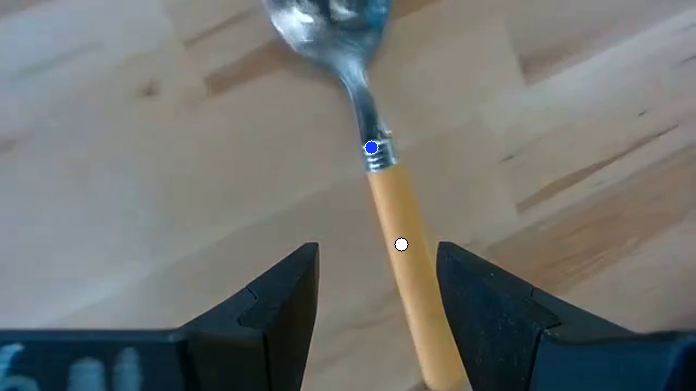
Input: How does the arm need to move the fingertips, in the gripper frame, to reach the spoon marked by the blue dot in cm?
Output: Move 0.3 cm left, 2.9 cm up and 3.1 cm forward.
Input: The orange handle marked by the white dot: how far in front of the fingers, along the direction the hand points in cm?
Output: Around 2.3 cm to go.
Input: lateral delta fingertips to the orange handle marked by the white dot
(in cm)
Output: 0.9 cm right, more or less.
